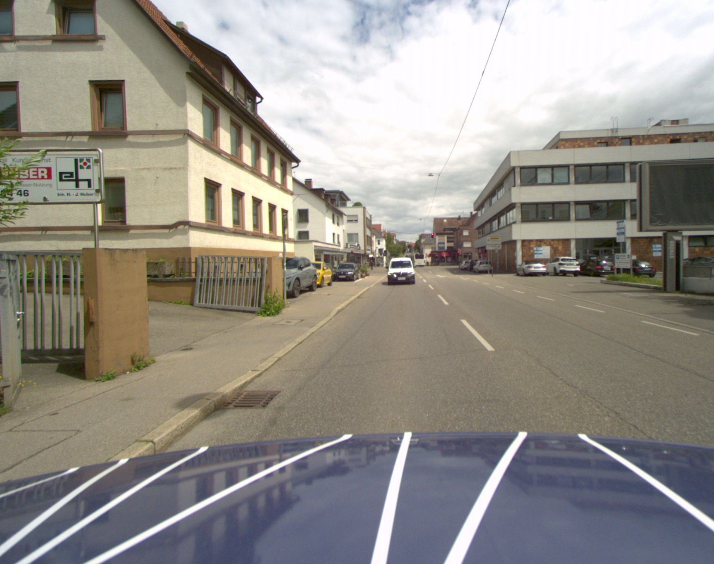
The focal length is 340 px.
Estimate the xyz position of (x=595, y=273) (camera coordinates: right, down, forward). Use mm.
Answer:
(20088, -685, 25732)

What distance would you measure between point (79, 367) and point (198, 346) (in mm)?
2707

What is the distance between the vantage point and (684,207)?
11519mm

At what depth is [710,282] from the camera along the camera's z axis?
11871mm

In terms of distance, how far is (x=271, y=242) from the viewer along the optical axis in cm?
1807

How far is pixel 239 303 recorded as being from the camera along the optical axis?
10.7m

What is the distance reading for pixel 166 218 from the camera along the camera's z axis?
11.6 meters

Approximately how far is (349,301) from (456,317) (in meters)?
5.09

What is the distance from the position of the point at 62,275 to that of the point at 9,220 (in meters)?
1.68

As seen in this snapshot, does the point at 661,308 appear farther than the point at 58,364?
Yes

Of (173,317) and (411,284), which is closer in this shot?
(173,317)

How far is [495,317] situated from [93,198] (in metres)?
8.89

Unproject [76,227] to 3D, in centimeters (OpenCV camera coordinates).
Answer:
(-851, -173, 1200)

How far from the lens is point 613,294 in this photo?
13196 mm

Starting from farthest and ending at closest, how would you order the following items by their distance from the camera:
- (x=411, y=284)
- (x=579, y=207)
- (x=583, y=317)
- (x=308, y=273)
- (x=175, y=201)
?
(x=579, y=207) > (x=411, y=284) > (x=308, y=273) > (x=175, y=201) > (x=583, y=317)

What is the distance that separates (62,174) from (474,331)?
7.49 m

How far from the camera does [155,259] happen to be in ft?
38.5

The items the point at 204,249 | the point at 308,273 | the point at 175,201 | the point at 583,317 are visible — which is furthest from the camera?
the point at 308,273

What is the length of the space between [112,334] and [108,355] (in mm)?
268

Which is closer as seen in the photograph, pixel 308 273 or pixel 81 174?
pixel 81 174

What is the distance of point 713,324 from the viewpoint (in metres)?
6.82

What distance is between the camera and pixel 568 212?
30.3m

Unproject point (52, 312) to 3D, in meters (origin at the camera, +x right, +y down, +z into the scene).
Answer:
(-4.27, 0.41, 5.67)
